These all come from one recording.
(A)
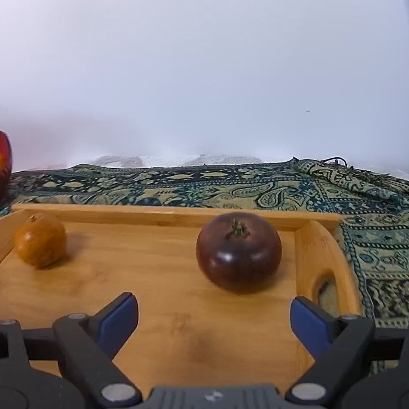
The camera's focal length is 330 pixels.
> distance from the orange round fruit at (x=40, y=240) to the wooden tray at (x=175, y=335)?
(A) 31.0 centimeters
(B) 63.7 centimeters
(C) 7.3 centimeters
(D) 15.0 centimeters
(D)
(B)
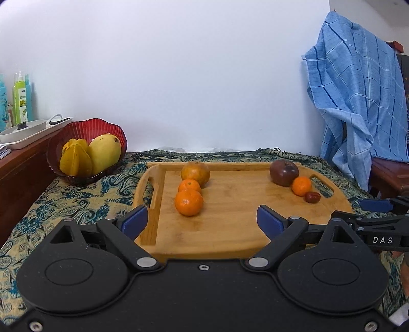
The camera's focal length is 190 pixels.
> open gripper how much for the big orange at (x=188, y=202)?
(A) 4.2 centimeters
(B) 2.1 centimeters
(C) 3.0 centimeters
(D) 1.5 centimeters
(A)
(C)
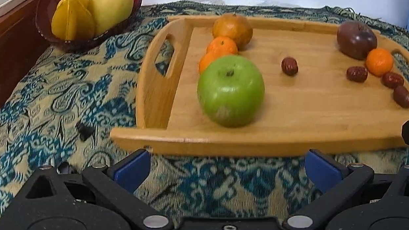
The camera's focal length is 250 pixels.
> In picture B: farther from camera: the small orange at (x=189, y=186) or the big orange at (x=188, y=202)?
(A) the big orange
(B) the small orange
(B)
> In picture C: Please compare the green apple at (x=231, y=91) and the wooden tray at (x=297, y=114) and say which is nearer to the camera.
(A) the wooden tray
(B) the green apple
(B)
